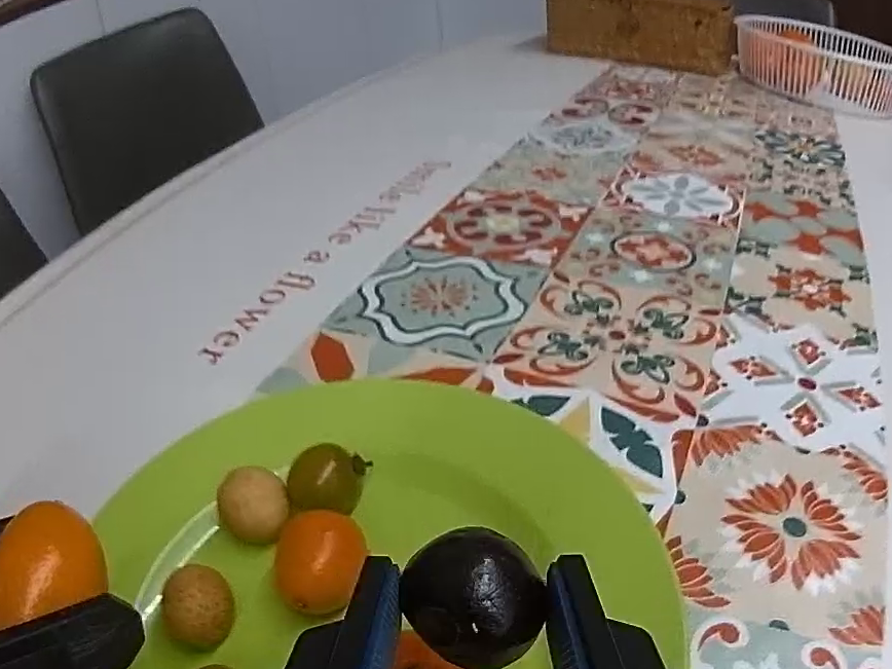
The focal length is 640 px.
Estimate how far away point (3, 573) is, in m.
0.105
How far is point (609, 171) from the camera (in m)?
0.459
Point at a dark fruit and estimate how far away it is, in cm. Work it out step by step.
Location: (474, 597)
Edges: (427, 542), (524, 655)
Size in pixels = sqrt((524 - 427)^2 + (655 - 542)^2) = 149 px
Actual size ≈ 2.8 cm
Depth = focal length * actual size / size in pixels = 640 * 2.8 / 149 = 12.0 cm
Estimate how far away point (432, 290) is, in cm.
34.5
